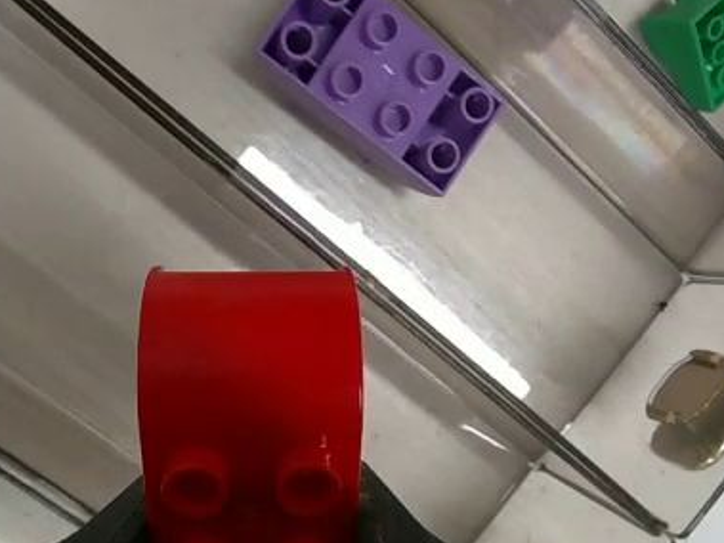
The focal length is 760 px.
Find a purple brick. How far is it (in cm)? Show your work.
Pixel: (362, 64)
Opposite edges: (286, 9), (471, 151)
Size in the image = sqrt((471 - 286)^2 + (151 - 9)^2) = 233 px
Physical size: about 6.3 cm
Depth = focal length * physical size / size in the image = 760 * 6.3 / 233 = 20.5 cm
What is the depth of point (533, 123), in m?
0.23
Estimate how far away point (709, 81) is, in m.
0.23
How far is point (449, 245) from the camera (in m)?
0.23
